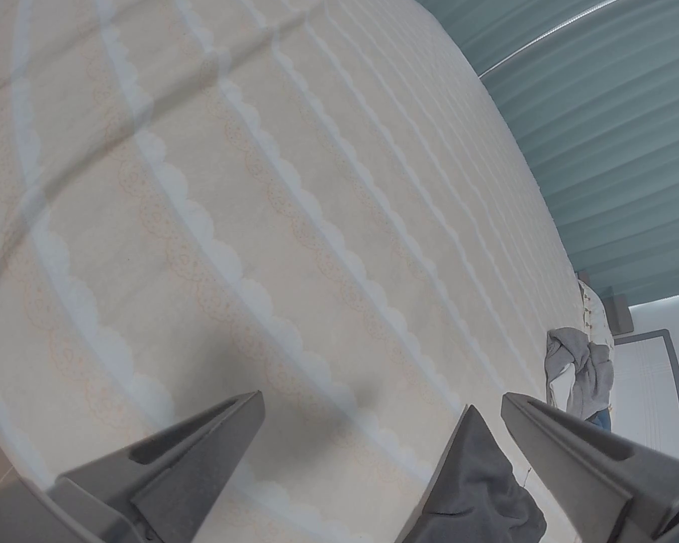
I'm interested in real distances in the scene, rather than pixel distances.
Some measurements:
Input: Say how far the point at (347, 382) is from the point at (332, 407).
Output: 0.020 metres.
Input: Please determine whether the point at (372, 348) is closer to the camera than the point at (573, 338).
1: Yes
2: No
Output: 1
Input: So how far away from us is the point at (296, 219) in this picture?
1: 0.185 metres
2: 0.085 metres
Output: 1
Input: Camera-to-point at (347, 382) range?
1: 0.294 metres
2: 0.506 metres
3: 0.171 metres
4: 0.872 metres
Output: 3
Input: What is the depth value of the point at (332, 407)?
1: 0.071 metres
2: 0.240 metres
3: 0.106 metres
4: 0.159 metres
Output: 4
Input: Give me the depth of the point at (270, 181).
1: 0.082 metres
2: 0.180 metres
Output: 2
